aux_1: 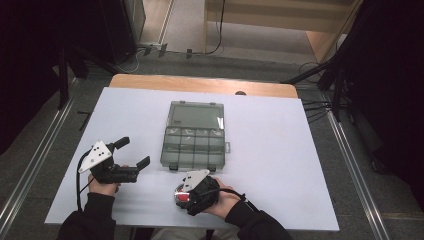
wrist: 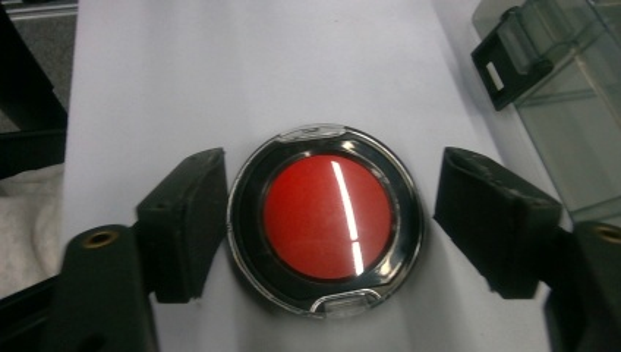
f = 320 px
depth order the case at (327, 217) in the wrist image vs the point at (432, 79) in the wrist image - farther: the point at (432, 79) in the wrist image
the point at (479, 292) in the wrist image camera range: 100 mm
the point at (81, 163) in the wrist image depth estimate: 109 mm
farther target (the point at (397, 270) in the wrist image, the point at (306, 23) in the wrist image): the point at (306, 23) in the wrist image
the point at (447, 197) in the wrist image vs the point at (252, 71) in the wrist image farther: the point at (252, 71) in the wrist image
